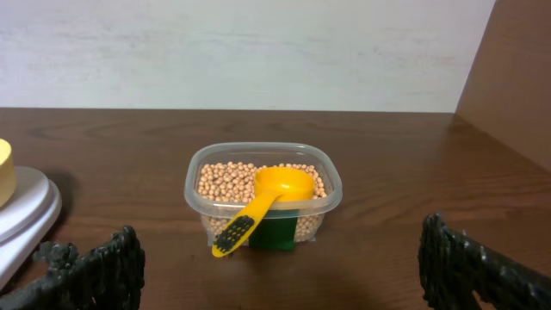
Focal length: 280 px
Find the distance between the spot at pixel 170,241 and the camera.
Looks like 30.1cm.

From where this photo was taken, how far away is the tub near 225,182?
I'd estimate 30.8cm.

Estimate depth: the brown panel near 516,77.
It's roughly 53.8cm from the lens.

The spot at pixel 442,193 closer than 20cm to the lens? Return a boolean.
False

